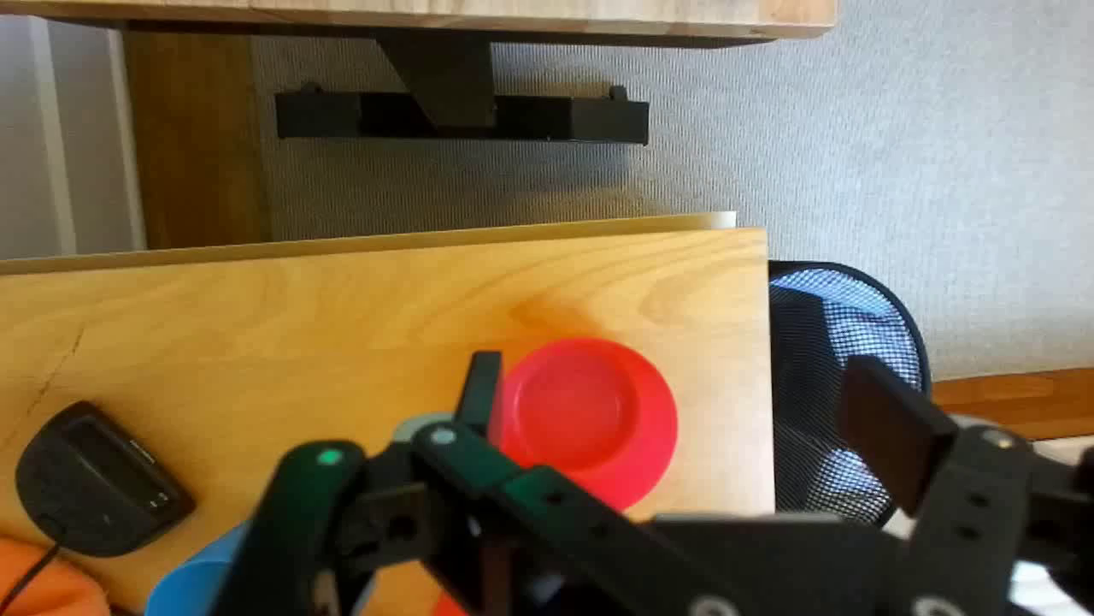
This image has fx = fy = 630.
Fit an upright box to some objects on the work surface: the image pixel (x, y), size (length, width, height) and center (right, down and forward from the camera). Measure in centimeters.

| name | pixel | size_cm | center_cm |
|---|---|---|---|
| black electronic device | [86, 483] | [9.9, 7.3, 3.2] | [-29.1, 11.6, 41.2] |

